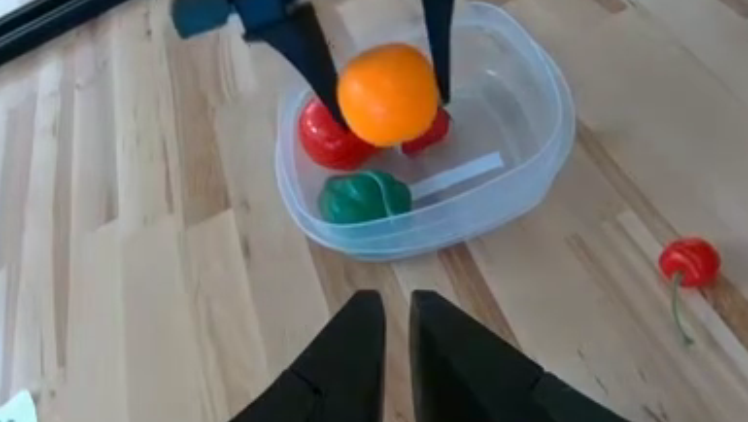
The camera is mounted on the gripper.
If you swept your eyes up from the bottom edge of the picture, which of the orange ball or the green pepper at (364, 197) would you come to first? the green pepper
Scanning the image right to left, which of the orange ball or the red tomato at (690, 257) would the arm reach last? the orange ball
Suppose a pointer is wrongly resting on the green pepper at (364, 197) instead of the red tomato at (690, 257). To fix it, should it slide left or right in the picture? right
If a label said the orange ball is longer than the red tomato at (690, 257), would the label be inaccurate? no
